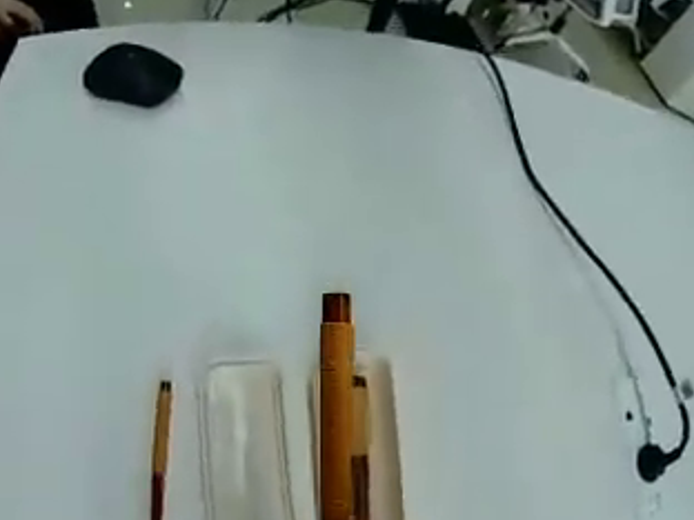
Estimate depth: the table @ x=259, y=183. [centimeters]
38.4

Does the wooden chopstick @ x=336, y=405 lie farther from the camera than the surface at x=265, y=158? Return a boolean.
False

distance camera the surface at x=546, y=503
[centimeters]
31.3

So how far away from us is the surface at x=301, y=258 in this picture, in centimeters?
35.9

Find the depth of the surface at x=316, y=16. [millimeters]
1814

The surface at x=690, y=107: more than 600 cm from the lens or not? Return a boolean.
False

